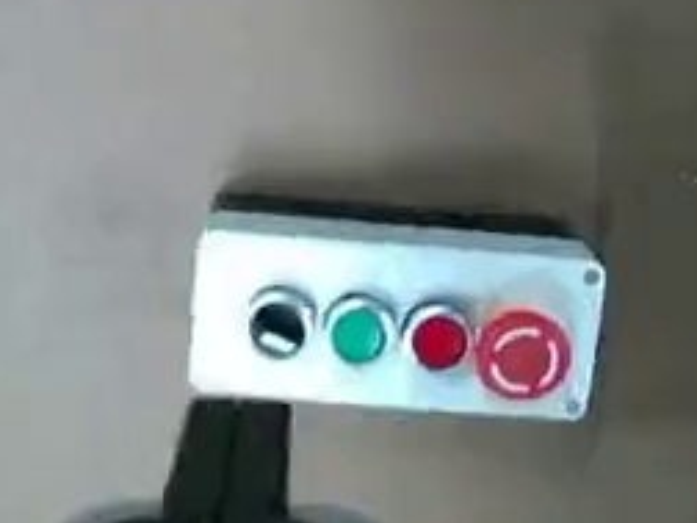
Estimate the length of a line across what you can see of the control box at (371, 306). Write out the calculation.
True size: about 16.9 cm
Endpoints: (196, 293), (598, 323)
Size in pixels = sqrt((598 - 196)^2 + (323 - 293)^2) = 403 px
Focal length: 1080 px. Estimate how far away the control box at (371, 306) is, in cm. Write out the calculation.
Depth = focal length * true size / size in pixels = 1080 * 16.9 / 403 = 45.3 cm
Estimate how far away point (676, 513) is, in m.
0.537
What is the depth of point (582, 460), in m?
0.533
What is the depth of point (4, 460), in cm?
53.1
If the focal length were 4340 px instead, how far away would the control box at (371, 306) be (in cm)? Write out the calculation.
Depth = focal length * true size / size in pixels = 4340 * 16.9 / 403 = 182.0 cm
